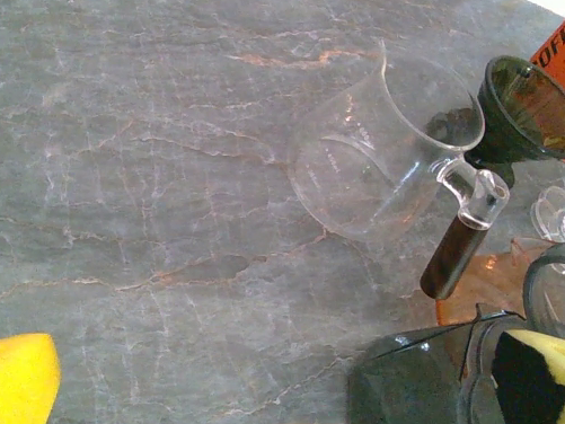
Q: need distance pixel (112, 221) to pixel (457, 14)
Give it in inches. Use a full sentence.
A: Taking depth into account, pixel (112, 221) and pixel (457, 14) are 20.2 in apart.
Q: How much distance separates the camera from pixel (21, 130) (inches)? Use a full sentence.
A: The camera is separated from pixel (21, 130) by 10.5 in.
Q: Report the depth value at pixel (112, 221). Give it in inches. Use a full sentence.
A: The depth of pixel (112, 221) is 10.5 in.
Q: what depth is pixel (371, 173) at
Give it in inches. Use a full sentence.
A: Pixel (371, 173) lies at roughly 11.7 in from the camera.
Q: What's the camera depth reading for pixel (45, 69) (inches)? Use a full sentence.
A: From where the picture was taken, pixel (45, 69) is about 11.5 in away.
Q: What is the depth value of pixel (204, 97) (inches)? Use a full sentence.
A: From the lens, pixel (204, 97) is about 13.3 in away.
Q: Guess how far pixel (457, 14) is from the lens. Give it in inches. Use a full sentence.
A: The photo places pixel (457, 14) at a depth of 22.1 in.
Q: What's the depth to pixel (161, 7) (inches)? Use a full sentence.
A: Pixel (161, 7) sits 14.2 in from the camera.
